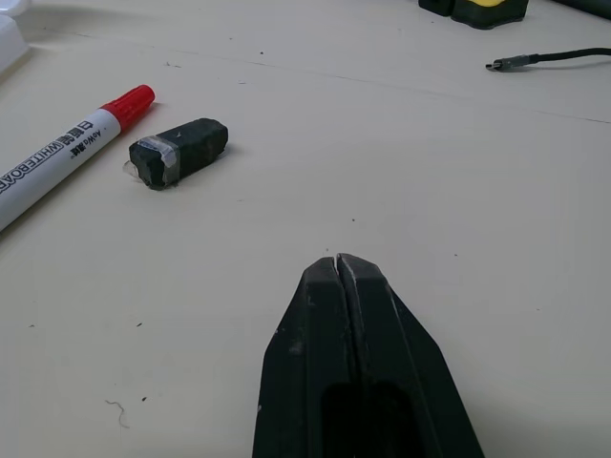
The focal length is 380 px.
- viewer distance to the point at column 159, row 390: 0.097 metres
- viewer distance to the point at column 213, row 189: 0.150 metres
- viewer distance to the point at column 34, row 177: 0.133 metres
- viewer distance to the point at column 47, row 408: 0.093 metres
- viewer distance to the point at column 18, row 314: 0.110 metres
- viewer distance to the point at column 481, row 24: 0.295 metres
